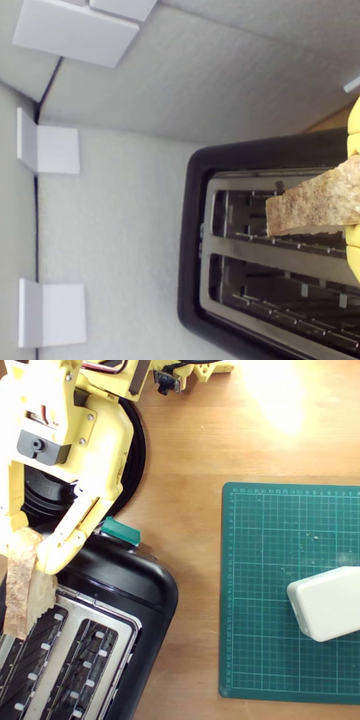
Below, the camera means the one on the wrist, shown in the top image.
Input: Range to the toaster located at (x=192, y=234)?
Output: The range from the camera to the toaster located at (x=192, y=234) is 538 millimetres.
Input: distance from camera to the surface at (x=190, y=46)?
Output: Measured from the camera, the surface at (x=190, y=46) is 523 millimetres away.
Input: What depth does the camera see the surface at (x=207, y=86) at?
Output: In this image, the depth of the surface at (x=207, y=86) is roughly 603 millimetres.
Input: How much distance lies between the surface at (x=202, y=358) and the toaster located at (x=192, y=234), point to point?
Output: The distance of the surface at (x=202, y=358) from the toaster located at (x=192, y=234) is about 196 millimetres.
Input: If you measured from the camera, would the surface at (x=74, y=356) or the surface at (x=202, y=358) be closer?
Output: For the surface at (x=74, y=356) versus the surface at (x=202, y=358), closer to the camera is the surface at (x=74, y=356).
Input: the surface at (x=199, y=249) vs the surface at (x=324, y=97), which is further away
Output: In this photo, of the surface at (x=199, y=249) and the surface at (x=324, y=97), the more distant one is the surface at (x=324, y=97).
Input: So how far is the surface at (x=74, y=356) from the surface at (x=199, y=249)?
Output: The vector from the surface at (x=74, y=356) to the surface at (x=199, y=249) has a length of 213 millimetres.
